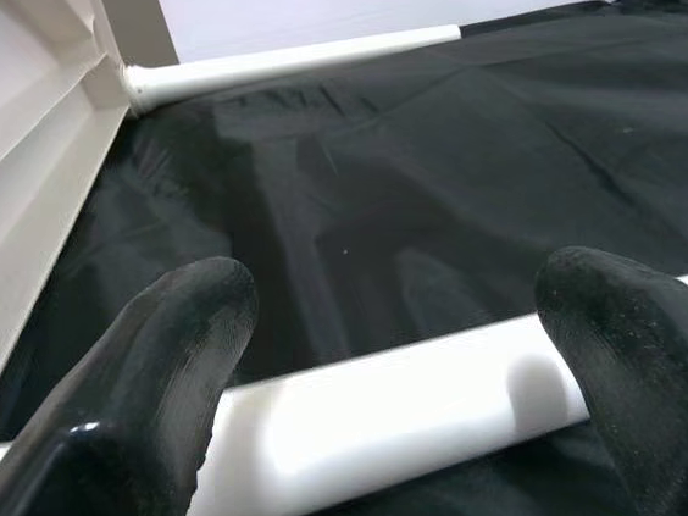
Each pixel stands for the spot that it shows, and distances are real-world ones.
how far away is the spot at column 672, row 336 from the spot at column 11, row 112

32.8 centimeters

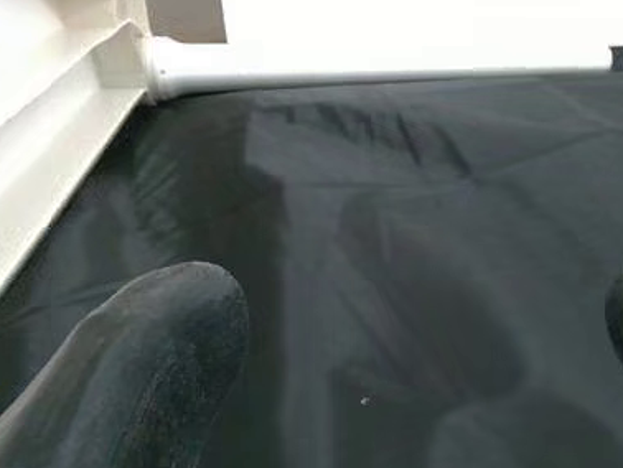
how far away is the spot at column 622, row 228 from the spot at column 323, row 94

24.9 centimeters

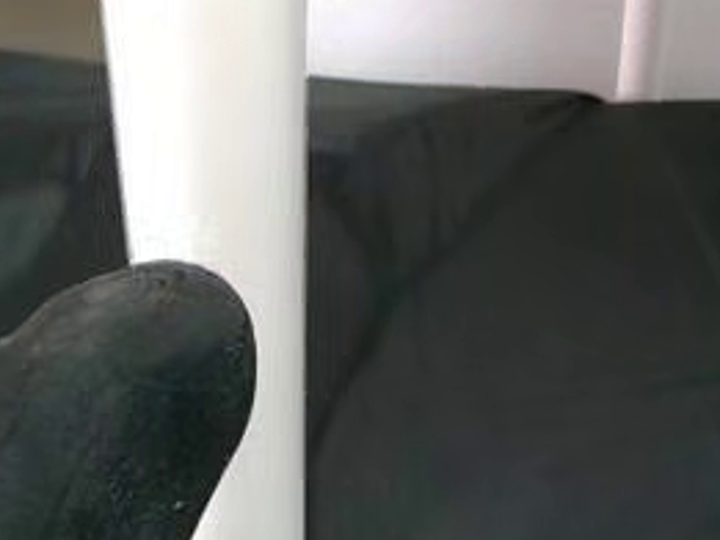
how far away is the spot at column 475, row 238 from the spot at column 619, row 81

23.7 centimeters

